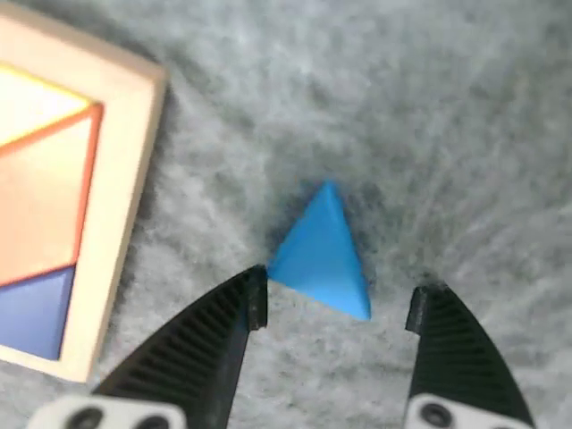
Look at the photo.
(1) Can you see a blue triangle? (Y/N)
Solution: Y
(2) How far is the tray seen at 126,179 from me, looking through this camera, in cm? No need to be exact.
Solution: Roughly 10 centimeters
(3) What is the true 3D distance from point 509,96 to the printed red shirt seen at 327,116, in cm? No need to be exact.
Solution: Not visible
